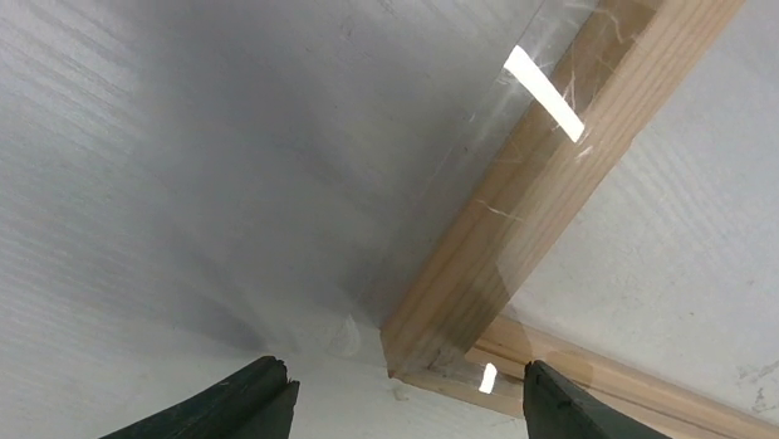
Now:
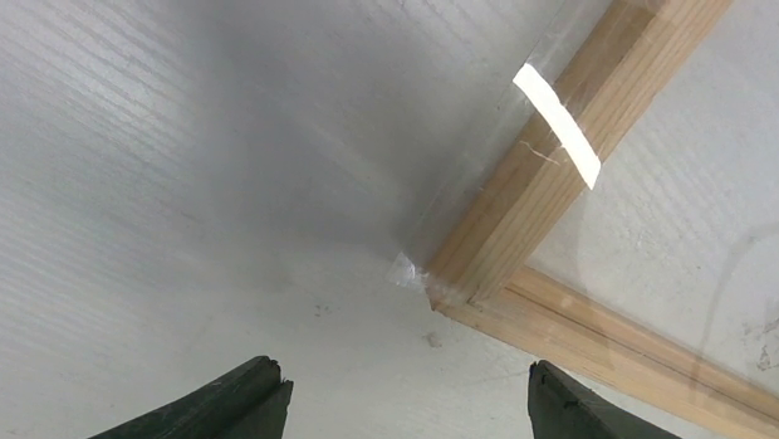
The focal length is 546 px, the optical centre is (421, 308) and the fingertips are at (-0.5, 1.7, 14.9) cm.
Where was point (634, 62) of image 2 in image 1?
[625, 79]
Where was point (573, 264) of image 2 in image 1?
[555, 312]
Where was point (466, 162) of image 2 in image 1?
[427, 200]
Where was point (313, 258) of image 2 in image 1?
[253, 317]
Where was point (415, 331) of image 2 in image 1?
[374, 391]
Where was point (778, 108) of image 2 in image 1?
out of view
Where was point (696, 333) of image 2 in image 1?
[688, 378]
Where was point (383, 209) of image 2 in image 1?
[334, 259]
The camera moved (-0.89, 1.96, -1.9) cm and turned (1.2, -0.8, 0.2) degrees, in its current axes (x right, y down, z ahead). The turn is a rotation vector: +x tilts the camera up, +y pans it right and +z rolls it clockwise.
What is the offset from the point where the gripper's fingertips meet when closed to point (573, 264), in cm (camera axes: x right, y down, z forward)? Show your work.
In image 1: (555, 312)
Lens distortion: small
Corrected for the turn = (555, 312) rotated by (-1.2, 0.8, -0.2) degrees = (563, 323)
Parallax in y = 323 - 264 = 59 px
Pixels from centre = 323 - 308 = 15 px
Depth = (focal length * move down - pixels from centre * move ahead) / parallax = (546 * 1.96 - 15 * (-1.9)) / 59 = (1070.16 - (-28.5)) / 59 = 1098.66 / 59 = 18.6 cm
Right of the camera = (x - centre x) * depth / focal length = (573 - 421) * 18.6 / 546 = 5.2 cm
Down from the camera = (y - centre y) * depth / focal length = (264 - 308) * 18.6 / 546 = -1.5 cm
From the fingertips = (right, down, depth) - fingertips = (5.2, -1.5, 18.6) - (-0.5, 1.7, 14.9) = (5.7, -3.2, 3.7) cm
Between the fingers? no
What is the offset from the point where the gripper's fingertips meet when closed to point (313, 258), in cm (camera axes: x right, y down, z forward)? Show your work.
In image 1: (253, 317)
Lens distortion: small
Corrected for the turn = (253, 317) rotated by (-1.2, 0.8, -0.2) degrees = (261, 329)
Parallax in y = 329 - 258 = 71 px
Pixels from centre = 329 - 308 = 21 px
Depth = (focal length * move down - pixels from centre * move ahead) / parallax = (546 * 1.96 - 21 * (-1.9)) / 71 = (1070.16 - (-39.9)) / 71 = 1110.06 / 71 = 15.6 cm
Right of the camera = (x - centre x) * depth / focal length = (313 - 421) * 15.6 / 546 = -3.1 cm
Down from the camera = (y - centre y) * depth / focal length = (258 - 308) * 15.6 / 546 = -1.4 cm
From the fingertips = (right, down, depth) - fingertips = (-3.1, -1.4, 15.6) - (-0.5, 1.7, 14.9) = (-2.6, -3.1, 0.7) cm
Between the fingers? no
